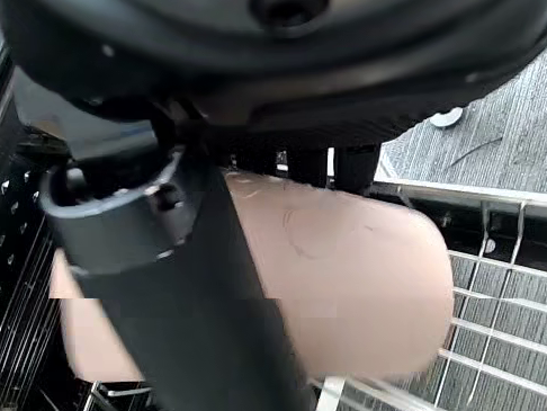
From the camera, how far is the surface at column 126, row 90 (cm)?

5.5 centimeters

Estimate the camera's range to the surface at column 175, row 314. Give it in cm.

6.9 centimeters

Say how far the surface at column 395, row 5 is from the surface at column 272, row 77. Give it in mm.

18 millimeters

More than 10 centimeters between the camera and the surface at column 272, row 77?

no

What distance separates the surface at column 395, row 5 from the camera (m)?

0.046 meters

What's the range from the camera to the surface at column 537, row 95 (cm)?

56.8 centimeters

